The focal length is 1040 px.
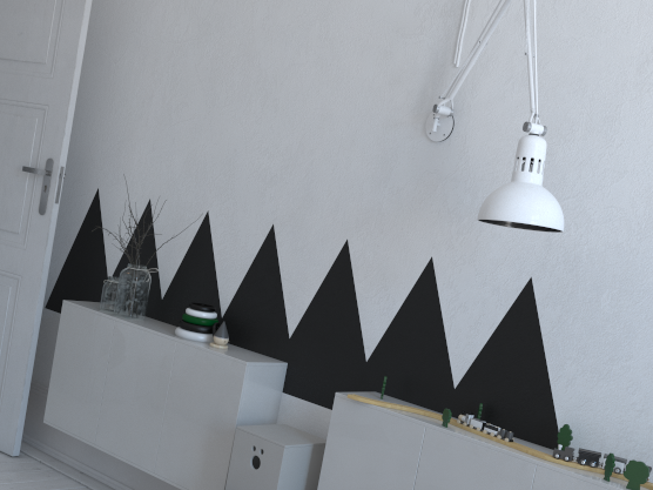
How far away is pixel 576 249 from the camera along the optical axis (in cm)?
261

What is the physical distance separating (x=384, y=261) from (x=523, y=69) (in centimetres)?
66

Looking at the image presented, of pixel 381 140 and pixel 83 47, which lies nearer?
pixel 381 140

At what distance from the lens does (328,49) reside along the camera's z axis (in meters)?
3.23

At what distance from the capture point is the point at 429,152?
294 cm

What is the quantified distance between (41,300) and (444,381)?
5.57 ft

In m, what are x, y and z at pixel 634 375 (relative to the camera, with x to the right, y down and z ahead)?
(0.73, 0.31, 2.47)

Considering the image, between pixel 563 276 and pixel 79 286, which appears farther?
pixel 79 286

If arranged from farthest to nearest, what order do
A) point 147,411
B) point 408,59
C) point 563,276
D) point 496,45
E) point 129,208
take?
point 129,208, point 147,411, point 408,59, point 496,45, point 563,276

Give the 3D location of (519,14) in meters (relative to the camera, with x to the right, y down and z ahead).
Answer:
(0.51, -0.60, 2.79)

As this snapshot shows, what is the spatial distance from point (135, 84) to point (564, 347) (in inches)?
78.1

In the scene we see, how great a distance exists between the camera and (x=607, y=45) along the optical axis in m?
2.61

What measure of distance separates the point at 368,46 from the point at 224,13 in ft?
2.18

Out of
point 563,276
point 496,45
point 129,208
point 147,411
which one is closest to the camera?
point 563,276

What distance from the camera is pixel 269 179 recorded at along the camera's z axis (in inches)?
132

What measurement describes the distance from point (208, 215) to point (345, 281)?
66 cm

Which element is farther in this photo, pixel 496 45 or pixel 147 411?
pixel 147 411

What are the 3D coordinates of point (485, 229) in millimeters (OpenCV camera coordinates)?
(424, -40, 2788)

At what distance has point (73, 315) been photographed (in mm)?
3675

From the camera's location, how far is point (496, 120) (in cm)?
280

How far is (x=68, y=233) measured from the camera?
4.04 m

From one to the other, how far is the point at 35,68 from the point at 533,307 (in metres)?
2.18

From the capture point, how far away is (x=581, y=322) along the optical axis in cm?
258
